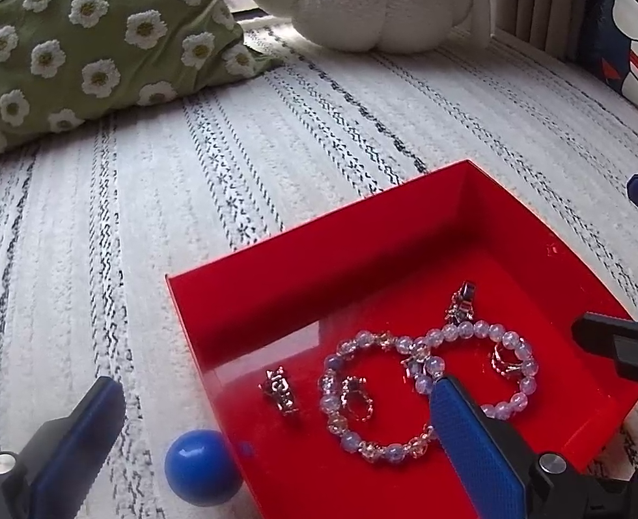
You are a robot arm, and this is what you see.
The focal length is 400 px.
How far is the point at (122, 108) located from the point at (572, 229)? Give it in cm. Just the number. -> 48.1
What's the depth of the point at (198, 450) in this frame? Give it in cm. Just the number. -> 14.1
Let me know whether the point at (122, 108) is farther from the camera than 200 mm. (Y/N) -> Y
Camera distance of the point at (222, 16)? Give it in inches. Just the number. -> 16.0
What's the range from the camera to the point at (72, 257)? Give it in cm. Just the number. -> 27.3
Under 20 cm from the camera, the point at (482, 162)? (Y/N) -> N
